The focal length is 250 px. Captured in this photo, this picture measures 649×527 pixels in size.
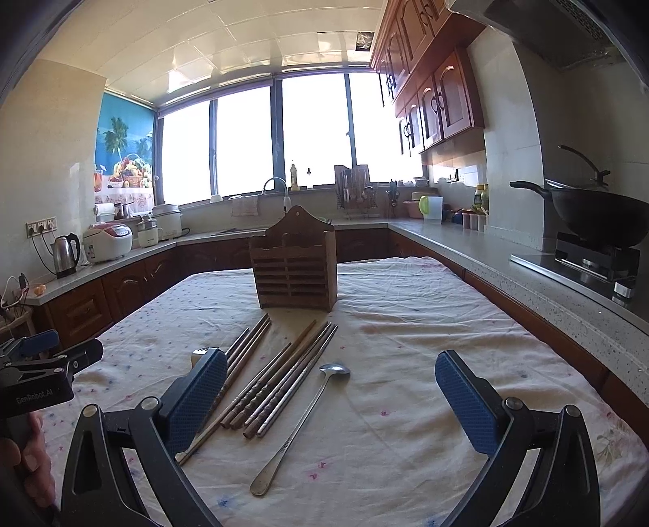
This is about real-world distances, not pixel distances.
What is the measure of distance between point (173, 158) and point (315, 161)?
1500 mm

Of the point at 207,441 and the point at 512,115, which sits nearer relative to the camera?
the point at 207,441

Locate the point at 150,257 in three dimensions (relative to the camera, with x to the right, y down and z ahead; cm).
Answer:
(-107.9, -12.7, 122.4)

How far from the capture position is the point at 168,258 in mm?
1409

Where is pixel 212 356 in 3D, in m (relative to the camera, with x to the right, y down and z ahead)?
(-0.049, 0.032, 0.092)

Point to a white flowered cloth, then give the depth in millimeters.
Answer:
[406, 337], 329 millimeters

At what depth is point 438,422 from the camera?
179mm

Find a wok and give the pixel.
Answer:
(596, 217)

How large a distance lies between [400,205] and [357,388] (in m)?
1.773

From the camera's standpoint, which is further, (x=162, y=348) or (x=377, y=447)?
(x=162, y=348)

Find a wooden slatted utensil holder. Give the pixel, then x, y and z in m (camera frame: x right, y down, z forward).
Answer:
[295,268], at (-0.059, -0.017, 0.430)

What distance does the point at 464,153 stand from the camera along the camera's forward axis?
4.222 feet

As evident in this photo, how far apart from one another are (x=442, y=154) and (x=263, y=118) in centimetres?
159.9

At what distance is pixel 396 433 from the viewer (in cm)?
17.8

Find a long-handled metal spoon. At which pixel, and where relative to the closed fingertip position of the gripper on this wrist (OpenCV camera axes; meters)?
[302, 422], offset (-0.026, 0.095, 0.071)

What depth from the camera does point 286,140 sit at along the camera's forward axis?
1.974m

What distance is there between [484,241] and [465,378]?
2.696 ft

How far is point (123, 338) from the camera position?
33.5 centimetres

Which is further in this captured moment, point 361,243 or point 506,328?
point 361,243

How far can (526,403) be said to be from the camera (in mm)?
167

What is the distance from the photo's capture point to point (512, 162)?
24.88 inches
